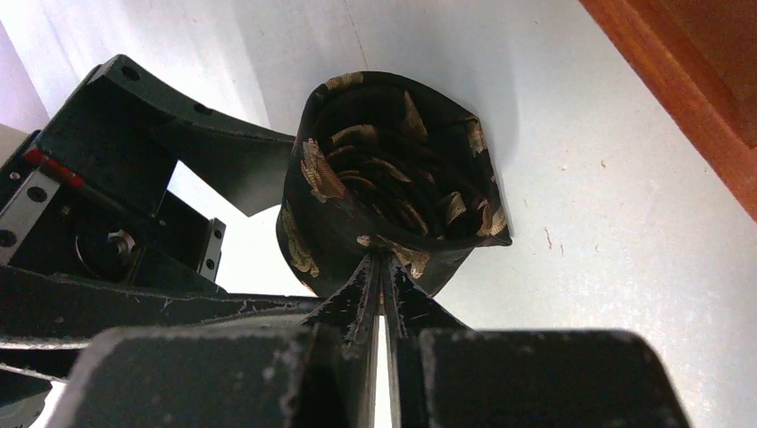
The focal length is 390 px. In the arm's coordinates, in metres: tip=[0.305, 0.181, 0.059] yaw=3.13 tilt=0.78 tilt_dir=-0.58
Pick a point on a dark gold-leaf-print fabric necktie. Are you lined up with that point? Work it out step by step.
Dark gold-leaf-print fabric necktie: at (393, 191)
Where the gripper would land if lowered straight down: (418, 233)
Error right in the picture: about -0.015 m
Error up in the picture: about 0.016 m
Picture right, in the arm's axes = (cos(yaw), sin(yaw)) = (cos(3.13), sin(3.13)) = (-1.000, 0.012)
Picture up, in the arm's axes = (-sin(yaw), cos(yaw)) = (-0.012, -1.000)
Move = error right * picture right + error up * picture up = -0.015 * (-1.000, 0.012) + 0.016 * (-0.012, -1.000) = (0.015, -0.016) m
Target = tip + move = (0.305, 0.181) + (0.015, -0.016) = (0.320, 0.165) m
Distance to move = sqrt(0.015^2 + (-0.016)^2) = 0.022 m
Lined up (within 0.02 m)? 0.022 >= 0.02, so no
